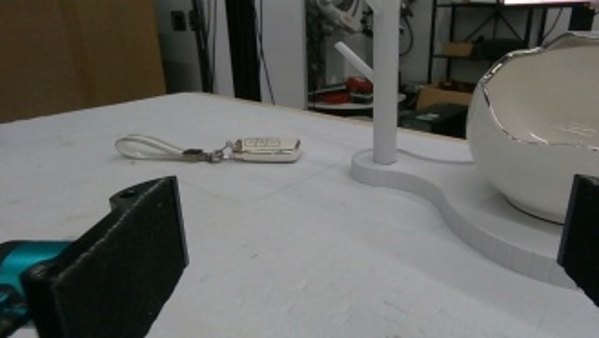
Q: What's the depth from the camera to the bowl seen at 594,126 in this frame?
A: Around 9 inches.
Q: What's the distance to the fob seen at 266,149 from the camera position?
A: Around 15 inches.
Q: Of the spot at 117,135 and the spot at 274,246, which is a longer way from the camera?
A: The spot at 117,135.
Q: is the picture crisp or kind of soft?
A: it's kind of soft and a bit grainy, with not much fine detail.
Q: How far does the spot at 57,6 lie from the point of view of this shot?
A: Around 69 inches.
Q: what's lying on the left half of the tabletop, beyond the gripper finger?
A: it's a key fob with a wrist strap attached.
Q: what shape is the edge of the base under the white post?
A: it's a smooth, wavy curve.
